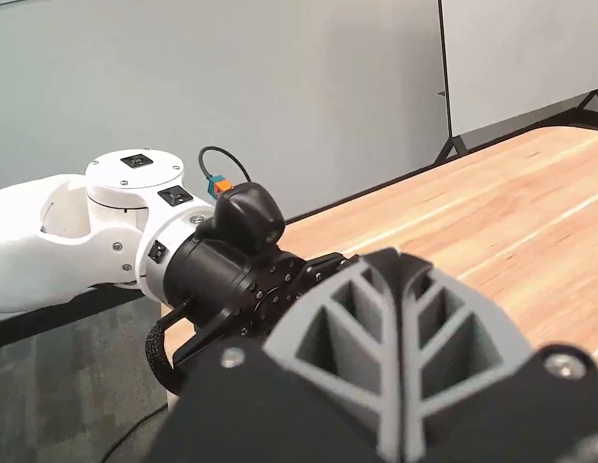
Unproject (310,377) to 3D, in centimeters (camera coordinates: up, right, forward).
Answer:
(-2.5, 0.2, 8.3)

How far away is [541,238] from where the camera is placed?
0.637 metres

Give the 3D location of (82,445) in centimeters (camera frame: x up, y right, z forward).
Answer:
(-64.6, -65.2, 149.3)

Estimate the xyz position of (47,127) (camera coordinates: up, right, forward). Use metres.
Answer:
(0.358, -0.924, 1.754)

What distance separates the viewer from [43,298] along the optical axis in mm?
390

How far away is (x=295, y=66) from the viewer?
2001 millimetres

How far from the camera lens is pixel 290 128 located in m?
2.105

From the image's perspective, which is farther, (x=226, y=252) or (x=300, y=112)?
(x=300, y=112)

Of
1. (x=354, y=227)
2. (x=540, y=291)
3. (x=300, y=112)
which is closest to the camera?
(x=540, y=291)

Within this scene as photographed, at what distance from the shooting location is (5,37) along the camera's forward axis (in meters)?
1.577

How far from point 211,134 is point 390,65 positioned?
90.7 cm

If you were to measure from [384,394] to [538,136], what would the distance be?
1.063 m

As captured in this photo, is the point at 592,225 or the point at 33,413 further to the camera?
the point at 33,413

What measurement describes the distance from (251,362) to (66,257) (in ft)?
1.090

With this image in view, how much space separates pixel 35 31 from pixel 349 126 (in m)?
1.322

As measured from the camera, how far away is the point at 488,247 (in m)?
0.650

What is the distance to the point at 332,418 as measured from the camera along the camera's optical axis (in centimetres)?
7.3

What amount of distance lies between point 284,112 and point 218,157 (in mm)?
341

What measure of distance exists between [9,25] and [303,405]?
1934mm

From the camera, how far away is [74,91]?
1.733m

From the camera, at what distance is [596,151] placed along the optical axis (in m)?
0.854

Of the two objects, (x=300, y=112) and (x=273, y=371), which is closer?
(x=273, y=371)

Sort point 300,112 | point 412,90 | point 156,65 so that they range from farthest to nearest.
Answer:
point 412,90 → point 300,112 → point 156,65
